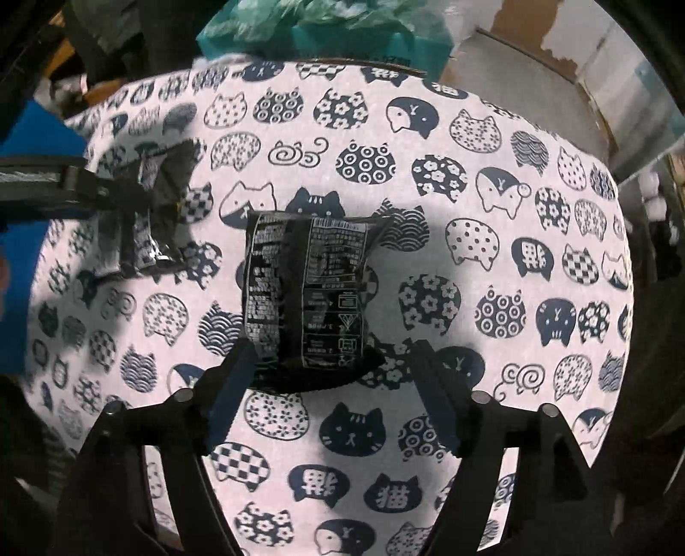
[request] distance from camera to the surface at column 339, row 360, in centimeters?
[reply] 12.4
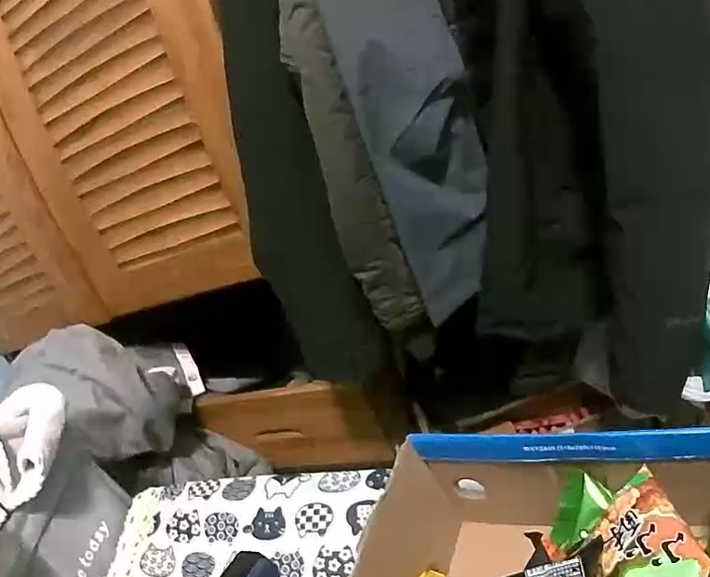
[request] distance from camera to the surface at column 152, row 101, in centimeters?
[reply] 66.5
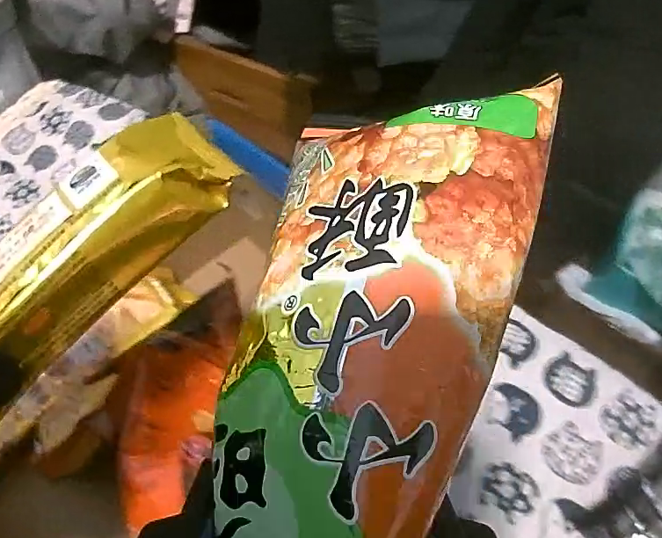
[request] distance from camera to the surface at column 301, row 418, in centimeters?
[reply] 9.0
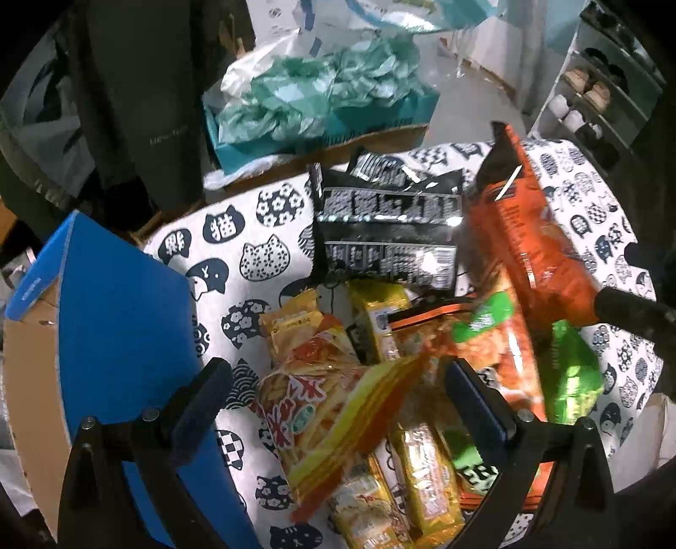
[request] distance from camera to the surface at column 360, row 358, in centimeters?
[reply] 17.8
